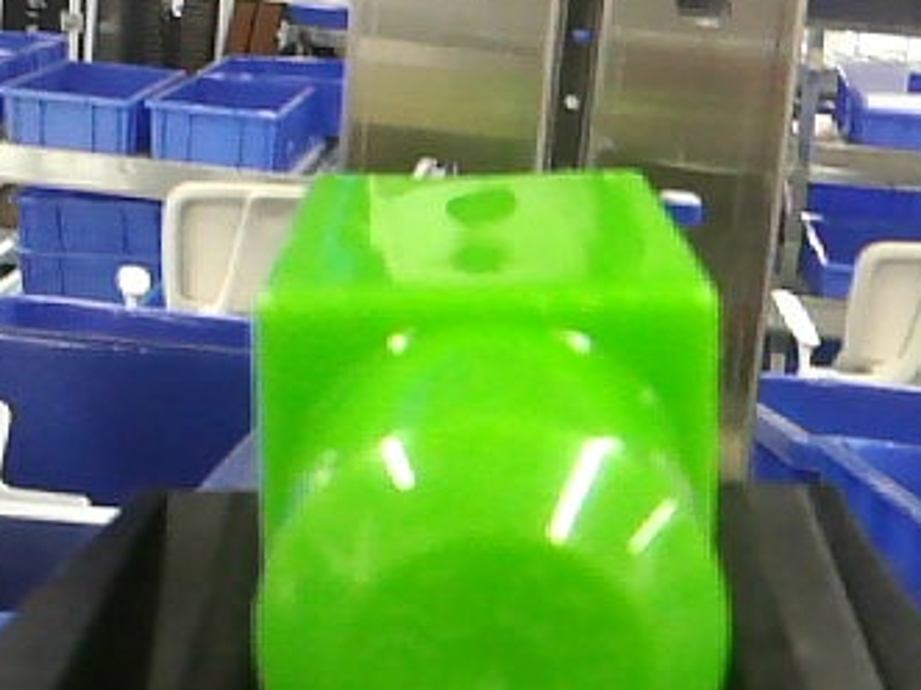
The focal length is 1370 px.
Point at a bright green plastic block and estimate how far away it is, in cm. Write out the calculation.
Position in the image: (496, 607)
Edge pixels: (268, 543), (710, 543)
Size in the image = 710 - 268 = 442 px
Physical size: about 2.9 cm
Distance = focal length * physical size / size in the image = 1370 * 2.9 / 442 = 9.0 cm
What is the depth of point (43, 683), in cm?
8.5
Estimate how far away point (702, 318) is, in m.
0.097
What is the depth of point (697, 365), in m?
0.097
